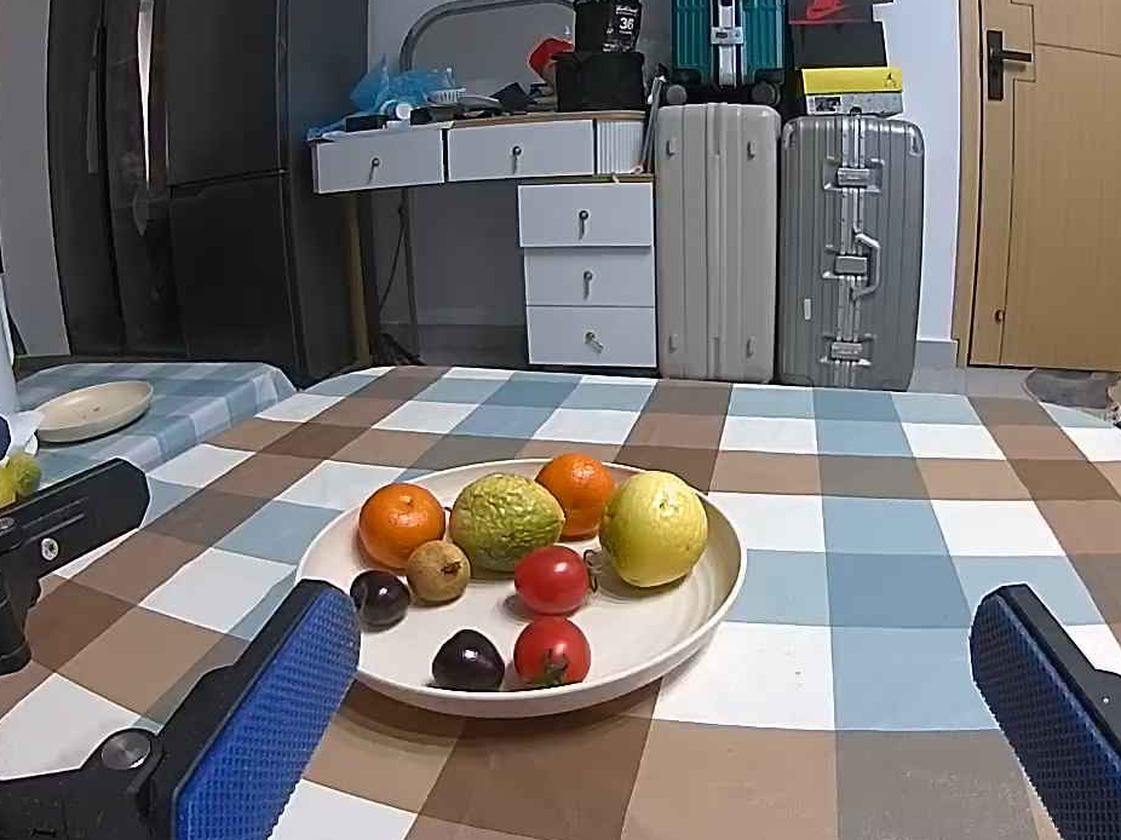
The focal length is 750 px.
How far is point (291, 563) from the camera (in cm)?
34.3
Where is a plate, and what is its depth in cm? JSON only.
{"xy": [641, 634], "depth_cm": 29.3}
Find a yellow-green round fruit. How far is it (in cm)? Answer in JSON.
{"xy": [654, 524], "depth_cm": 31.1}
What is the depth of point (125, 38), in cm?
189.1
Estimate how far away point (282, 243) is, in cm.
192.5
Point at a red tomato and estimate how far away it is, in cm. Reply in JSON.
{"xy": [553, 656], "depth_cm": 24.8}
